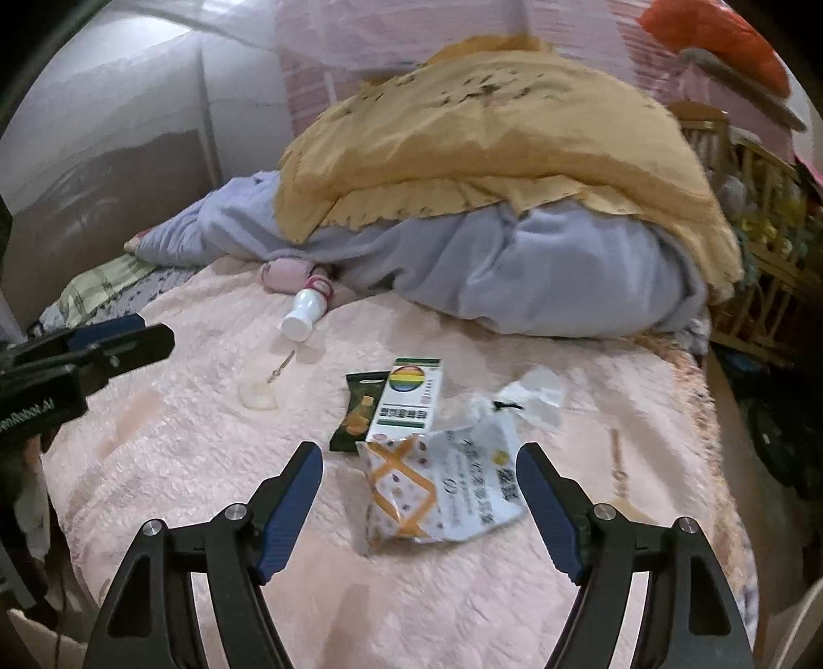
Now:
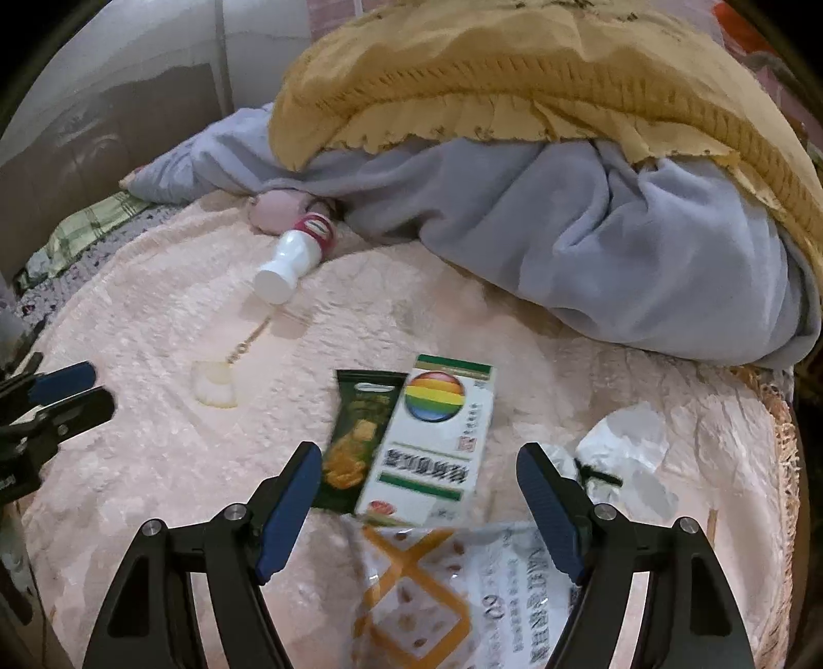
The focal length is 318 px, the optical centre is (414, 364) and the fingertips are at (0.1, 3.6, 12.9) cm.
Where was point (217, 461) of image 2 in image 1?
[267, 441]
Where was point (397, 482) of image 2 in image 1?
[387, 423]
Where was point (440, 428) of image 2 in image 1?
[410, 394]
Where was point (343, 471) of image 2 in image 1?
[356, 424]
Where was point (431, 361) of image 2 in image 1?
[404, 361]
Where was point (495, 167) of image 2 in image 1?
[436, 233]
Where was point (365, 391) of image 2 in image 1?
[365, 383]
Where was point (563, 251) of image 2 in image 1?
[472, 283]
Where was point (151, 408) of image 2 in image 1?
[208, 418]
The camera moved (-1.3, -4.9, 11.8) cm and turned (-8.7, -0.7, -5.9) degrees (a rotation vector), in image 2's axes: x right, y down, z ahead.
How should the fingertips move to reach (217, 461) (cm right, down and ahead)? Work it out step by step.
In image 1: (267, 441)
Lens distortion: too large to triangulate
Estimated depth: about 18.1 cm
Right of the camera: about -13.6 cm
Down from the camera: about 6.7 cm
Offset = (right, down, depth) - fingertips = (-13.6, 6.7, 18.1) - (0.1, 3.6, 12.9) = (-13.7, 3.1, 5.2) cm
Between the fingers? no
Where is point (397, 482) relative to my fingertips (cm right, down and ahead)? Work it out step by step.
In image 1: (387, 423)
Lens distortion: small
Corrected for the turn = (387, 423) rotated by (8.7, 0.7, 5.9) degrees = (388, 371)
Disparity in y = 371 - 482 = -111 px
Pixels from centre = 371 - 364 = 7 px
Depth = (focal length * move down - pixels from centre * move ahead) / disparity = (318 * (-4.9) - 7 * 11.8) / (-111) = (-1558.2 - 82.6) / (-111) = -1640.8 / (-111) = 14.8 cm
Right of the camera: about -0.8 cm
Down from the camera: about 5.8 cm
Offset = (right, down, depth) - fingertips = (-0.8, 5.8, 14.8) - (0.1, 3.6, 12.9) = (-0.9, 2.2, 1.9) cm
Between the fingers? no
